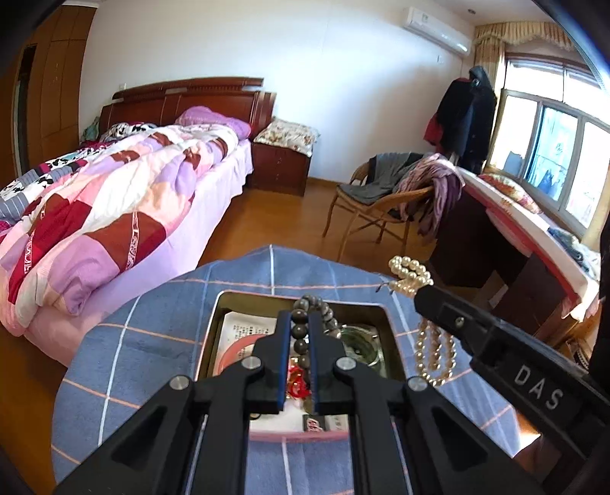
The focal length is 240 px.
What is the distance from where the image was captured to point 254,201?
1.87 m

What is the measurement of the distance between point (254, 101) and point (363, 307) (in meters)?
2.08

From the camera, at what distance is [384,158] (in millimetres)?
1306

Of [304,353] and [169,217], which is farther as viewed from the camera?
[169,217]

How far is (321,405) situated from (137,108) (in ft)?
9.00

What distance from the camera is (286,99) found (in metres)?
1.83

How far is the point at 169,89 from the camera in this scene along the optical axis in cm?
157.4

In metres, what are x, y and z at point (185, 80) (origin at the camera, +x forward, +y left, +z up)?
(1.562, 1.092, 1.739)

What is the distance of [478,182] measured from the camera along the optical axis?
1032mm

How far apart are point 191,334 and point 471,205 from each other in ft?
5.17

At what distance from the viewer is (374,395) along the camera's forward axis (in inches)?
2.37

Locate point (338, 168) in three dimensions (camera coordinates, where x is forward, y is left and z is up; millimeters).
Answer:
(2260, -424, 942)

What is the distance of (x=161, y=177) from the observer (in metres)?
0.65

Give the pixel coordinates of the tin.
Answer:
(392, 342)

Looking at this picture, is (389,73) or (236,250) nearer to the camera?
(236,250)

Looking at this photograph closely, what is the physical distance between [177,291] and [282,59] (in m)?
2.33

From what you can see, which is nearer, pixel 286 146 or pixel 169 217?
pixel 169 217

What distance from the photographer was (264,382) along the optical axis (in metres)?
0.07
